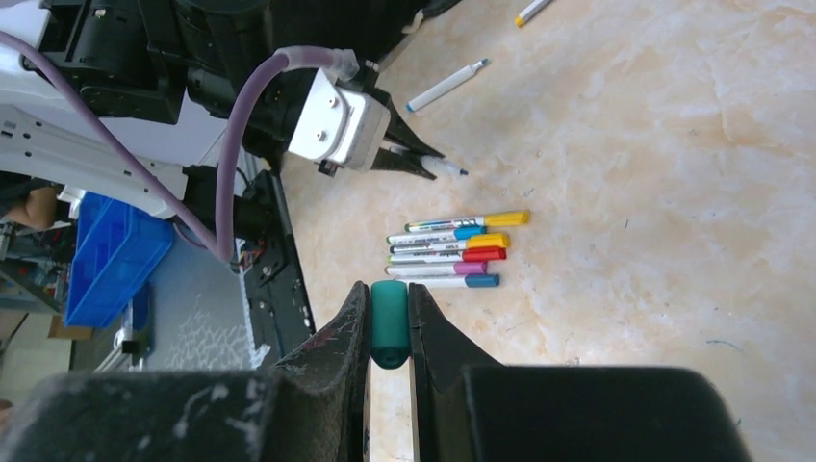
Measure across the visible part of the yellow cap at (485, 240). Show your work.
Actual span ≈ 4.0 cm
Endpoints: (467, 240), (509, 240)
Span in pixels = 509 − 467 = 42 px
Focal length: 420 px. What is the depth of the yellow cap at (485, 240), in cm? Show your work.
Depth = focal length × actual span ÷ span in pixels = 420 × 4.0 ÷ 42 = 40.0 cm
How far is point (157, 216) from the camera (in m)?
0.519
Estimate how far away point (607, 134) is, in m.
0.352
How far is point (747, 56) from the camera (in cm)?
30.1
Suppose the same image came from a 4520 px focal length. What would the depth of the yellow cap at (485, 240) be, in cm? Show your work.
Depth = focal length × actual span ÷ span in pixels = 4520 × 4.0 ÷ 42 = 430.5 cm
